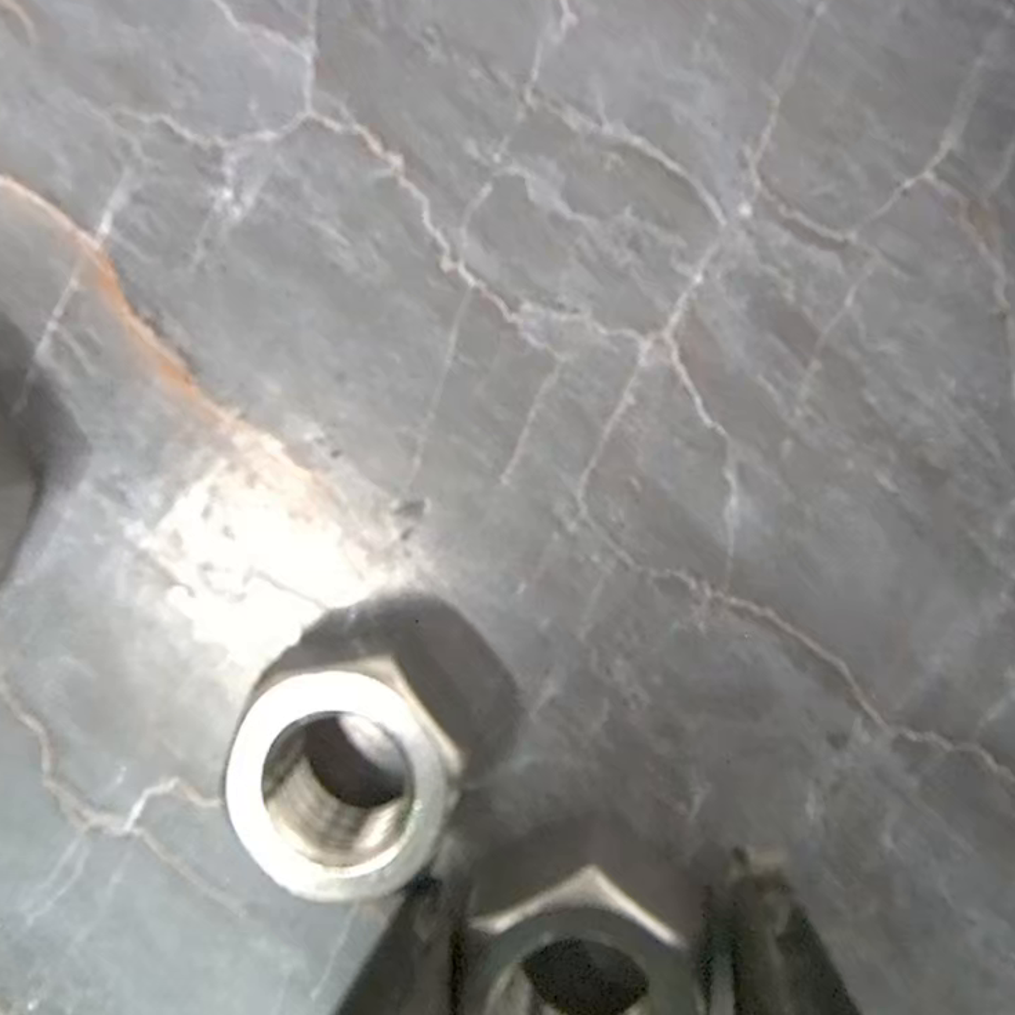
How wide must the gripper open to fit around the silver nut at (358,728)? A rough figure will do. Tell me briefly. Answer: For the silver nut at (358,728), the width is 22 mm.
